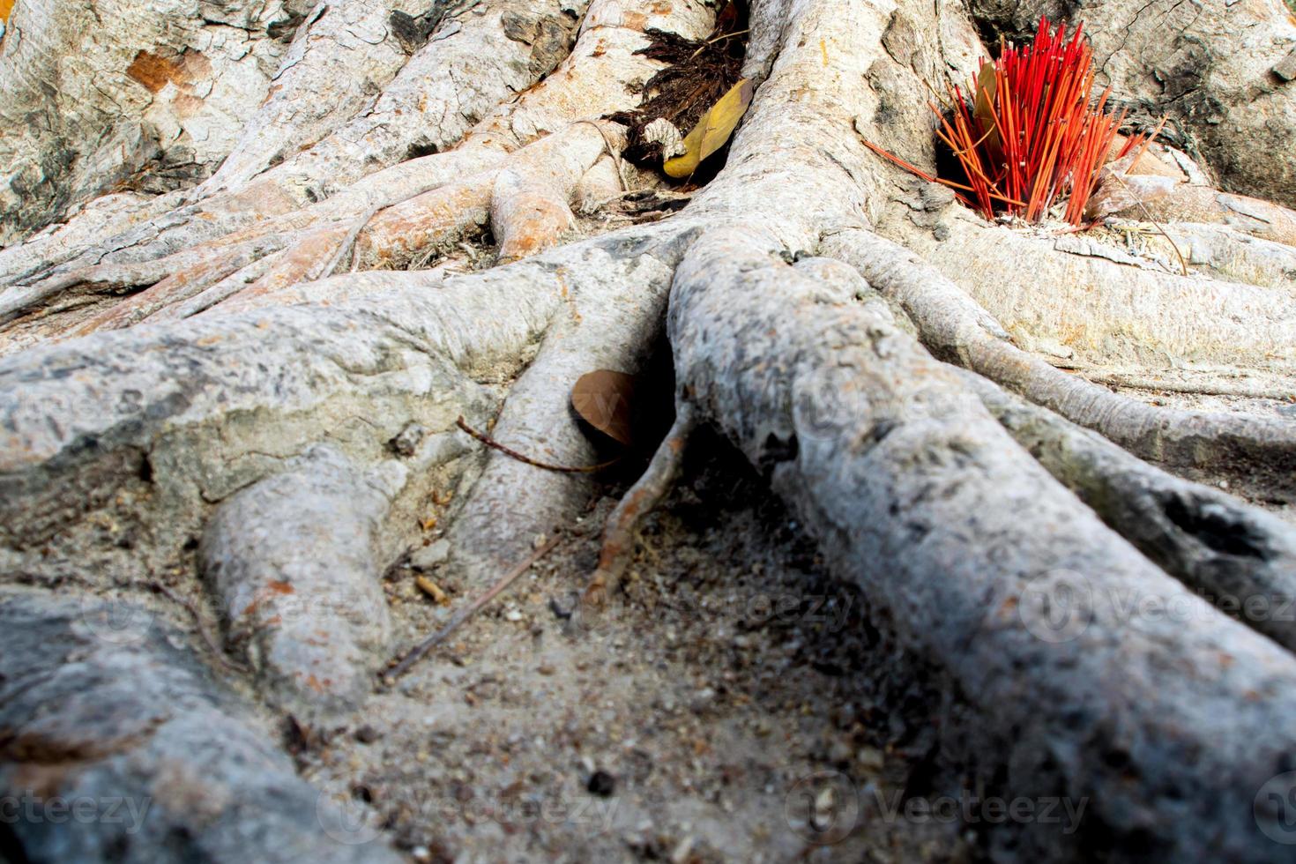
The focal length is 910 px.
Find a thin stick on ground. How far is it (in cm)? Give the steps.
Pixel: (468, 612)
Edge pixels: (383, 681), (562, 535)
Span in pixels = sqrt((562 - 383)^2 + (681 - 535)^2) = 231 px
Actual span ≈ 11.0 cm
Depth = focal length * actual span / span in pixels = 910 * 11.0 / 231 = 43.3 cm
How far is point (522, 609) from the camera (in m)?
0.46
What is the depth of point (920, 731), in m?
0.36
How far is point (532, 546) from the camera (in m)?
0.50
